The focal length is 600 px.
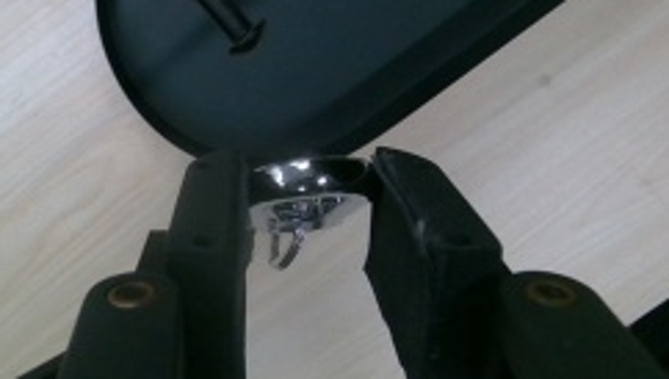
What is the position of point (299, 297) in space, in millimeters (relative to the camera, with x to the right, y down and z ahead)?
(-19, 57, 322)

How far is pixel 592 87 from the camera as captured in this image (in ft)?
1.058

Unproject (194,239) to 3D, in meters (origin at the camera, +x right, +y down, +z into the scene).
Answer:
(-0.019, 0.007, 0.078)

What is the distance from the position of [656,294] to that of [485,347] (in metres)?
0.327

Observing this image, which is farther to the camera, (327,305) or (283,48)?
(327,305)

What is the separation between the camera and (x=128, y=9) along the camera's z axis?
0.263 meters

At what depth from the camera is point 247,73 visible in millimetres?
284

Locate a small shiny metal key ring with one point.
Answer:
(299, 206)

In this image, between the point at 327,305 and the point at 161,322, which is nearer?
the point at 161,322

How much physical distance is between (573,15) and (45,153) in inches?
10.52

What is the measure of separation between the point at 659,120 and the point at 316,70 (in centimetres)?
18.3

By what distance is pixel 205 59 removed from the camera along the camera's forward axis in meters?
0.277

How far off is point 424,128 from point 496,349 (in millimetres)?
238

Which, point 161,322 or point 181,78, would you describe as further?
point 181,78

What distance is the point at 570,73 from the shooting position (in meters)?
0.318

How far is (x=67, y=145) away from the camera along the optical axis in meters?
0.274

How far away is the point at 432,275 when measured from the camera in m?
0.080

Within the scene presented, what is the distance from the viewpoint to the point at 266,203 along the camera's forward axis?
11.5 cm
